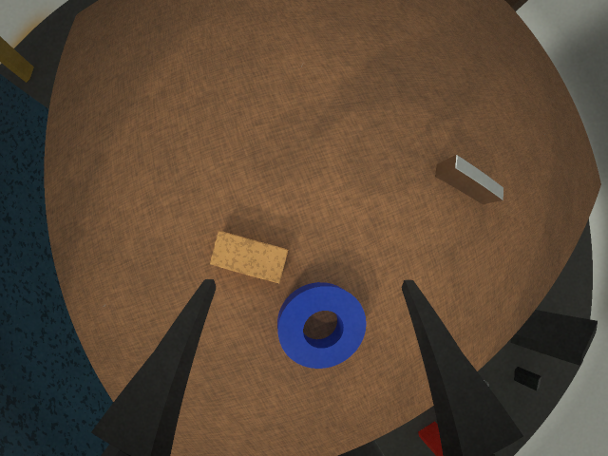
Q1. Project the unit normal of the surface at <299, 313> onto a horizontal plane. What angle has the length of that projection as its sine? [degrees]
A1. 0

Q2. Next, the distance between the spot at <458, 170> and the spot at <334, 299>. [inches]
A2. 6.3

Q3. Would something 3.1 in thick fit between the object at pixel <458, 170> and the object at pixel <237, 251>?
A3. Yes

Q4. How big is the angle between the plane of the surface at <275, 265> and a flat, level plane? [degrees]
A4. 0

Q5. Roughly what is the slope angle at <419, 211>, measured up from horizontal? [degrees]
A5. 0

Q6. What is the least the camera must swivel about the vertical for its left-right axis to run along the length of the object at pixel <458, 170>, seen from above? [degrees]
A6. 18

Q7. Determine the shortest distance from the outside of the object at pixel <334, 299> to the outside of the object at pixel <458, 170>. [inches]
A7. 5.8

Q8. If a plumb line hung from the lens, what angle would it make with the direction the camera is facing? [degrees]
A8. 9

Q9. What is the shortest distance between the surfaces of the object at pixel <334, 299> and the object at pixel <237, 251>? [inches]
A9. 0.6

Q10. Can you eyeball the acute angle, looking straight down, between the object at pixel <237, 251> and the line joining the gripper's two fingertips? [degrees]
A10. 15

